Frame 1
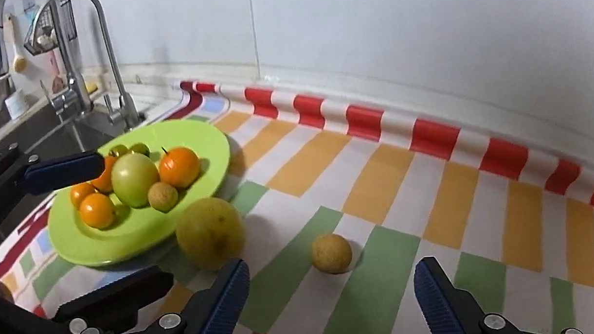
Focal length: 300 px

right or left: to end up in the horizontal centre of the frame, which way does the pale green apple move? right
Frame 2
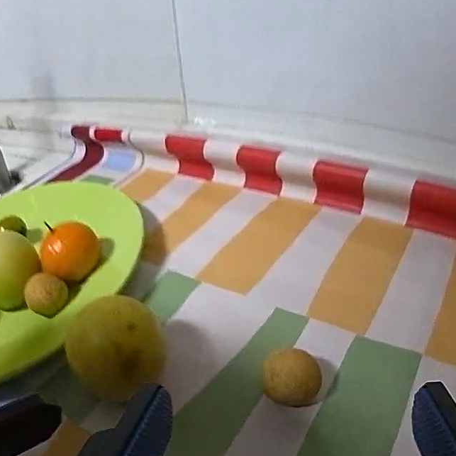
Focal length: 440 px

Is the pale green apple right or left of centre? left
